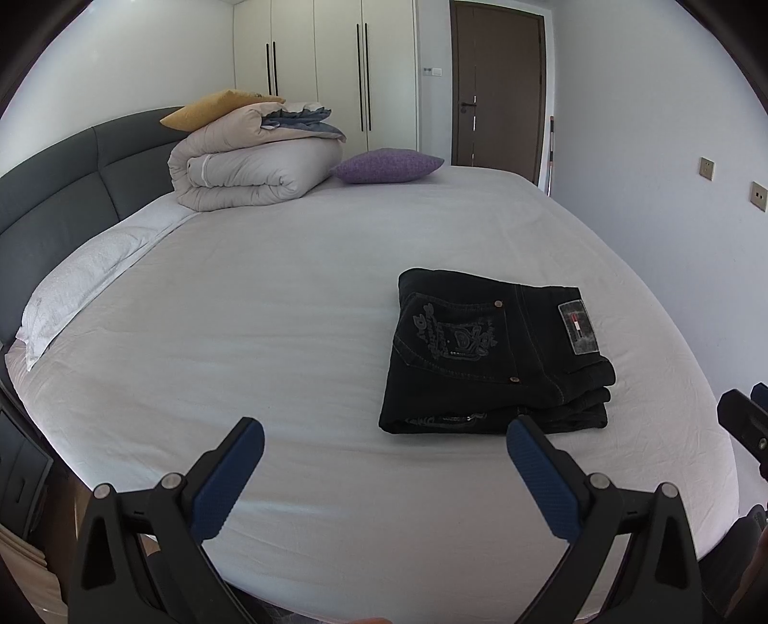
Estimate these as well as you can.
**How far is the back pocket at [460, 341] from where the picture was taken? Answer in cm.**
Approximately 34.5cm.

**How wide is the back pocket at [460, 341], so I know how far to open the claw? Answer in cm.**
Approximately 14.0cm.

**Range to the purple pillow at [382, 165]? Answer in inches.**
Approximately 44.6in.

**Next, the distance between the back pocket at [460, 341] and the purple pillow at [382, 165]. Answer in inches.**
Approximately 42.1in.

